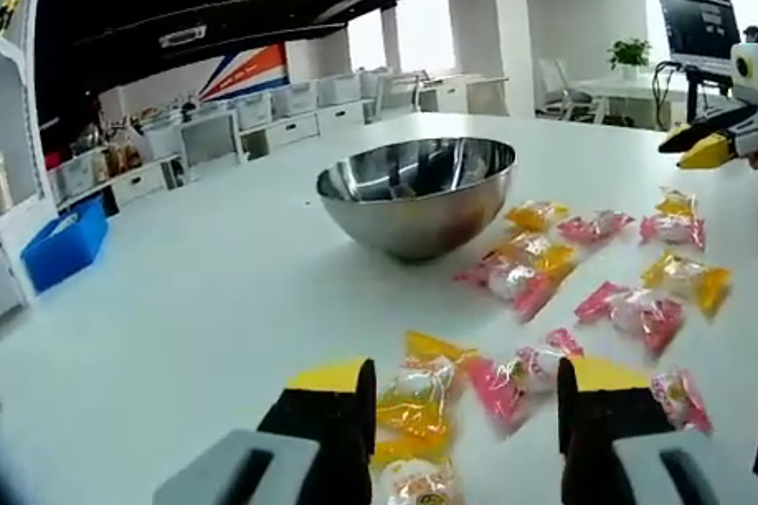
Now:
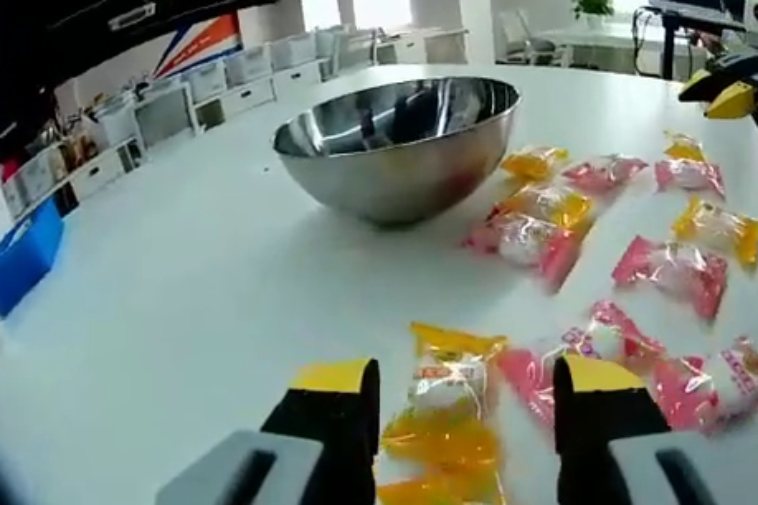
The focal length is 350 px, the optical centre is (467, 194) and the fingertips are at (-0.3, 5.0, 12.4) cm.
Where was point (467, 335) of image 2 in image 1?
[447, 344]
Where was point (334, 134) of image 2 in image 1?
[366, 182]
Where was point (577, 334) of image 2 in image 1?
[528, 351]
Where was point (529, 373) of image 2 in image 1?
[487, 376]
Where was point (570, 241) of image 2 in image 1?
[547, 282]
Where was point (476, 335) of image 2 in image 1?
[454, 345]
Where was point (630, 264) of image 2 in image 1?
[593, 304]
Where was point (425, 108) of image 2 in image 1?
[442, 164]
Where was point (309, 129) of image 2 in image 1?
[346, 176]
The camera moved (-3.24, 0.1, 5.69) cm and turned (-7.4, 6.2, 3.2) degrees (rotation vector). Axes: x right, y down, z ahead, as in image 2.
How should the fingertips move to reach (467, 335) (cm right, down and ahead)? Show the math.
In image 1: (447, 344)
Lens distortion: small
Without the rotation = (447, 344) rotated by (7.4, -6.2, -3.2) degrees = (417, 296)
Disparity in x = 417 - 467 = -50 px
Pixels from centre = 417 - 467 = -50 px
Depth = (focal length * move right - pixels from centre * move ahead) / disparity = (350 * (-3.24) - (-50) * 5.69) / (-50) = (-1134 - (-284.5)) / (-50) = -849.5 / (-50) = 17.0 cm
Right of the camera ≈ 0.0 cm
Down from the camera ≈ 7.3 cm
From the fingertips = (right, down, depth) - fingertips = (0.0, 7.3, 17.0) - (-0.3, 5.0, 12.4) = (0.3, 2.3, 4.6) cm
Between the fingers? no
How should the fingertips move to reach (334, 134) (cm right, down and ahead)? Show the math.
In image 1: (366, 182)
Lens distortion: too large to triangulate
Depth by eye ≈ 29.9 cm
Right of the camera ≈ -12.1 cm
Down from the camera ≈ -5.5 cm
From the fingertips = (right, down, depth) - fingertips = (-12.1, -5.5, 29.9) - (-0.3, 5.0, 12.4) = (-11.8, -10.5, 17.5) cm
Between the fingers? no
